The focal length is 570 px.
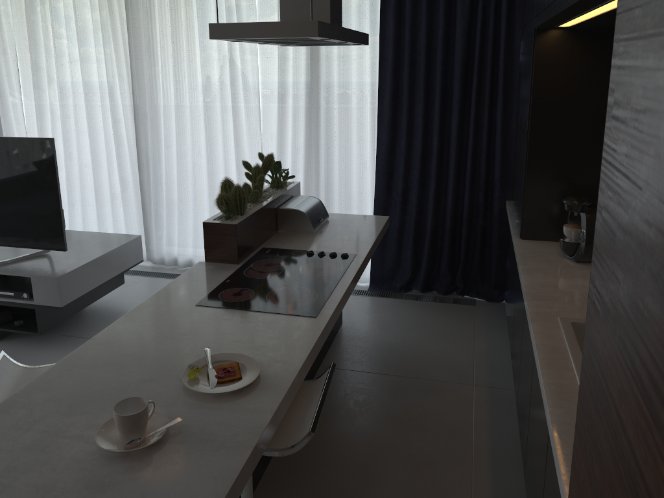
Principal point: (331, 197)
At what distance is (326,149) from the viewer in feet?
14.3

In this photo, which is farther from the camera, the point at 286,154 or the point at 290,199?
the point at 286,154

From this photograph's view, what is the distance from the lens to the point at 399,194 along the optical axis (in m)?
4.23

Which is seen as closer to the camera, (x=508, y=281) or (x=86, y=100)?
(x=508, y=281)

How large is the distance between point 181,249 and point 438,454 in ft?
9.75

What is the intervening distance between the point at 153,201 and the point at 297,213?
202 cm

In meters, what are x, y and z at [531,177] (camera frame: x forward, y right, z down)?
(3.04, 1.06, -0.11)

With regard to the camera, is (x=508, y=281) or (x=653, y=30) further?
(x=508, y=281)

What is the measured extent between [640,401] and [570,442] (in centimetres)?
122

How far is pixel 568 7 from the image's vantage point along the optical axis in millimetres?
1795

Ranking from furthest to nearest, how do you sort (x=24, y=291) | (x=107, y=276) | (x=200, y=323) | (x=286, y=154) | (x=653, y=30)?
1. (x=286, y=154)
2. (x=107, y=276)
3. (x=24, y=291)
4. (x=200, y=323)
5. (x=653, y=30)

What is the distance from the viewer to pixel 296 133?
4394 mm

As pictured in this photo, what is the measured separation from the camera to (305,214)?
3.24 meters

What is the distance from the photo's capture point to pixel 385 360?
3368mm

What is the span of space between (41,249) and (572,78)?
324cm

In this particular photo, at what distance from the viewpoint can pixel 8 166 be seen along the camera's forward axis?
3501 millimetres

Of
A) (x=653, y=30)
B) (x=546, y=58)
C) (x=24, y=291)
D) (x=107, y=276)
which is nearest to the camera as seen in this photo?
(x=653, y=30)

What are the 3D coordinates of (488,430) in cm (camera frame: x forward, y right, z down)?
(272, 74, 111)

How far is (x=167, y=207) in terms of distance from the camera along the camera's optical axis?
4.80 metres

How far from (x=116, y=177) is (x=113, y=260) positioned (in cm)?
130

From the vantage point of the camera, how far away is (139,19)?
4.51m

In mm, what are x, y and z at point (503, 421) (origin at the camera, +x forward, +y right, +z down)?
(2786, 834, 1089)

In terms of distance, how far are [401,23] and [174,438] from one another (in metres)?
3.24
